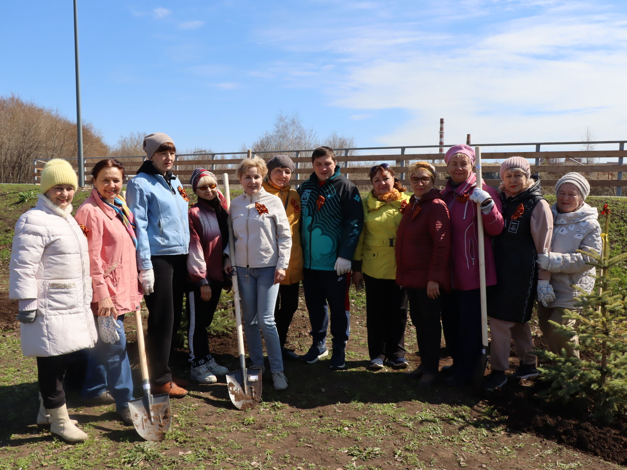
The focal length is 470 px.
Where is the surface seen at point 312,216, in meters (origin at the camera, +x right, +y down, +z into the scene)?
(-0.02, -0.19, 4.87)

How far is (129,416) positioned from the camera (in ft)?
12.3

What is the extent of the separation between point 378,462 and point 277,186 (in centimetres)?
277

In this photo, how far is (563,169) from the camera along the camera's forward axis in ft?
38.6

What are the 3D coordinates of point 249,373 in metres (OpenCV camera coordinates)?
(-0.57, 1.25, 4.24)

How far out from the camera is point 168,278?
405cm

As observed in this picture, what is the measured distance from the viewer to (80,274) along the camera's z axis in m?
3.40

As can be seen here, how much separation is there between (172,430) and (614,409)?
11.1 feet

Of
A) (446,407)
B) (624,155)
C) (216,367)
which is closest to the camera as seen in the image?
(446,407)

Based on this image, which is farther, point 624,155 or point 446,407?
point 624,155

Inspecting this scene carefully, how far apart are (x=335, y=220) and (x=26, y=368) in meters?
3.53

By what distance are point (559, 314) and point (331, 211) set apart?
2.29 meters

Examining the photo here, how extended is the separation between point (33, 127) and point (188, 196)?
2724cm

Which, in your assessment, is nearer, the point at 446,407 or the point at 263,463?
the point at 263,463

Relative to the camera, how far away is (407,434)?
3604 millimetres

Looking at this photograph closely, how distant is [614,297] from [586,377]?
0.68 meters

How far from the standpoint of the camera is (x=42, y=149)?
113 feet

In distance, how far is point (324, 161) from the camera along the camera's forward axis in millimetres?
4809

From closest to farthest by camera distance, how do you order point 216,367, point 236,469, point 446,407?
point 236,469 < point 446,407 < point 216,367

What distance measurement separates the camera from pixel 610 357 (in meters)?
3.75

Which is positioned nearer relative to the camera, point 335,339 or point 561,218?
point 561,218

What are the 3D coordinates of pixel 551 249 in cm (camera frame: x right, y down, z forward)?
(211, 13, 418)

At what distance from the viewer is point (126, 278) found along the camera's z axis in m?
3.73
